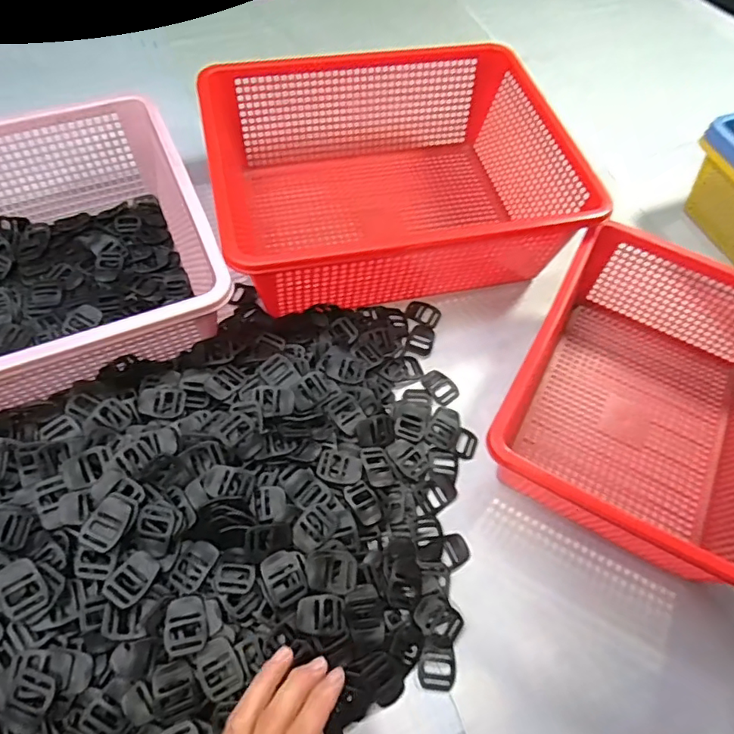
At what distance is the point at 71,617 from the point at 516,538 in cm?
36.2

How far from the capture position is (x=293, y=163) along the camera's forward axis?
0.727m

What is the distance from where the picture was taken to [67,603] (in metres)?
0.388

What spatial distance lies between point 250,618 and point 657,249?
50.9cm

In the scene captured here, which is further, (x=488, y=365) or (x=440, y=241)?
(x=488, y=365)

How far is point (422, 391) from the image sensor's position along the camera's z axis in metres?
0.551

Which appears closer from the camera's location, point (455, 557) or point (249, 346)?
point (455, 557)

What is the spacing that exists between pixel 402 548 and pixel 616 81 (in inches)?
32.35

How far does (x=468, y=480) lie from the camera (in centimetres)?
50.5

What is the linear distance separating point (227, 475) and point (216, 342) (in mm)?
138

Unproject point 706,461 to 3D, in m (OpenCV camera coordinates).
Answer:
(0.334, 0.093, 0.527)

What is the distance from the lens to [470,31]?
92.9 centimetres

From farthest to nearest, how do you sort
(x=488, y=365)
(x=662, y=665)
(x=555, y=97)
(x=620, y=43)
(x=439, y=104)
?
1. (x=620, y=43)
2. (x=555, y=97)
3. (x=439, y=104)
4. (x=488, y=365)
5. (x=662, y=665)

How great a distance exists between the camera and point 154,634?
1.267 ft

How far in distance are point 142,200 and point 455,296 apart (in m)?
0.398

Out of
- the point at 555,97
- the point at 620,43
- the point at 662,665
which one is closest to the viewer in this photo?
the point at 662,665

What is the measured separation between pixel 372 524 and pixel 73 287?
0.405 meters

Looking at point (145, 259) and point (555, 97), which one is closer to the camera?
point (145, 259)

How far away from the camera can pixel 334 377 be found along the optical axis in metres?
0.521

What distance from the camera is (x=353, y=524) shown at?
44.7 cm

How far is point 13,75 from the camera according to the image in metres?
0.791

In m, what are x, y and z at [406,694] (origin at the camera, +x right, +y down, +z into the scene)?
(0.031, 0.253, 0.415)

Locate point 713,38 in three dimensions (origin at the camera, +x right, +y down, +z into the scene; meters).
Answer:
(0.596, -0.563, 0.920)
